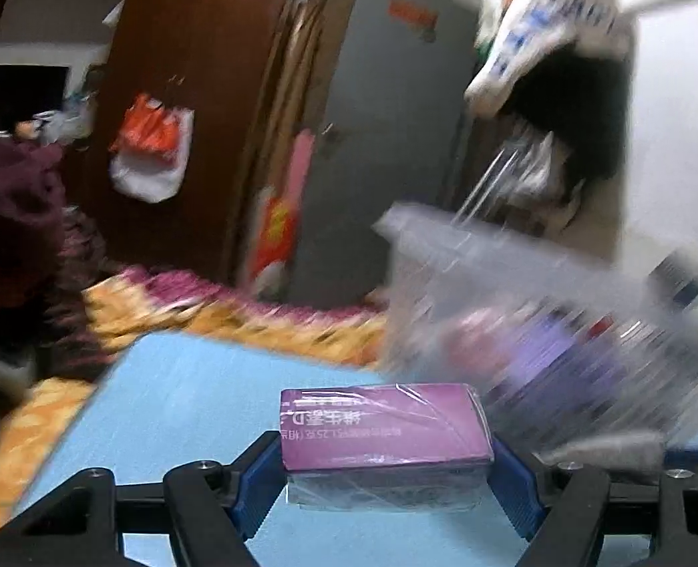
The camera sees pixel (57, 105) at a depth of 2.229 metres.
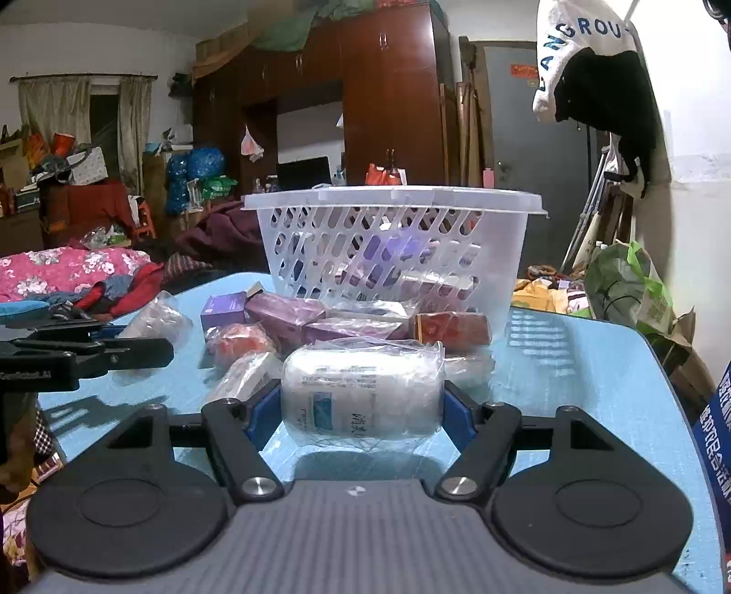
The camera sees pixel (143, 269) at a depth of 1.146 metres.
